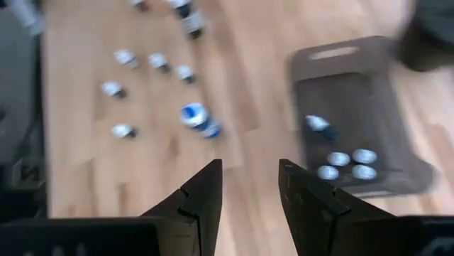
1. Where do I need to move, side to side and up and down, to be pointing at the white cap seen at (364, 173)? Report lengths in cm. Round it. Spell it out.
Right: sixteen centimetres, then down: ten centimetres.
2. I need to point straight at the whitish cap seen at (328, 173). How much left/right, how much up/down? Report lengths in cm. Round it. Spell it out.
Right: twelve centimetres, then down: ten centimetres.
3. What is the lateral distance, with direction, from the gripper tips to the bottle seen at (196, 118)? Report lengths in cm. Round it. Spell it out.
Left: five centimetres.
